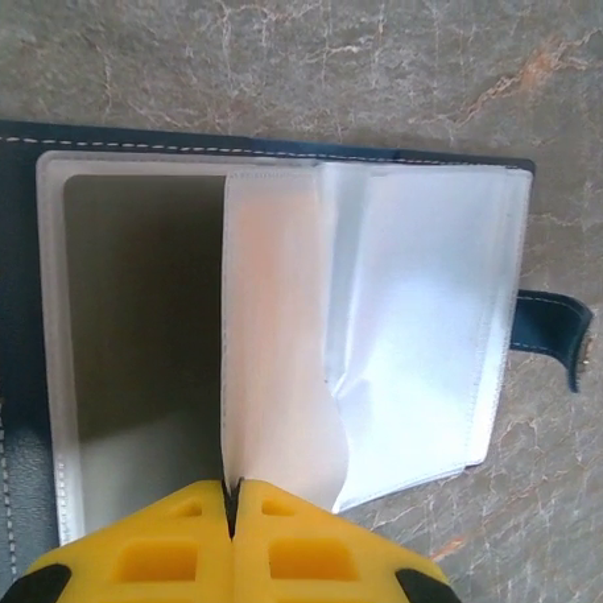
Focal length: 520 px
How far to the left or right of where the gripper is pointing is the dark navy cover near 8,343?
4.4 centimetres to the left

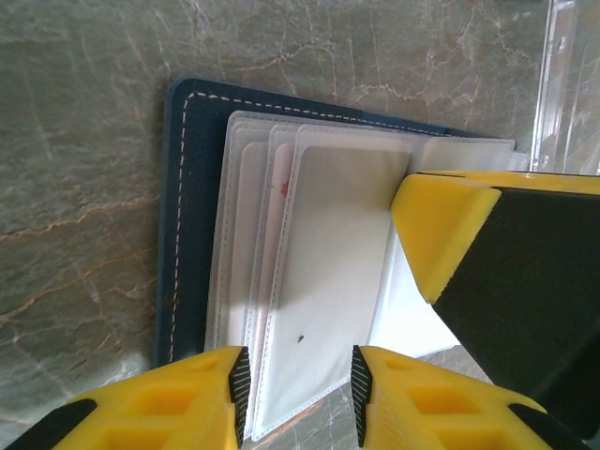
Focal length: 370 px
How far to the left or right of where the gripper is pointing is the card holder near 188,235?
2.7 centimetres to the left

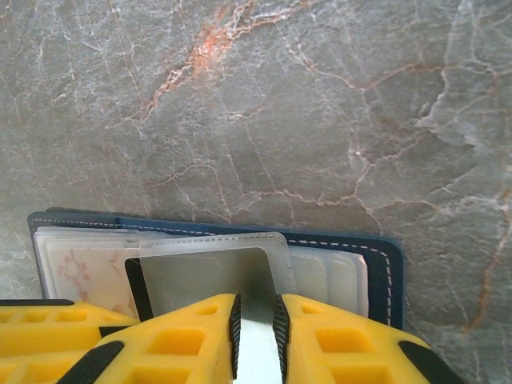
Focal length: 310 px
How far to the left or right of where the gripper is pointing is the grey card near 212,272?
1.5 centimetres to the left

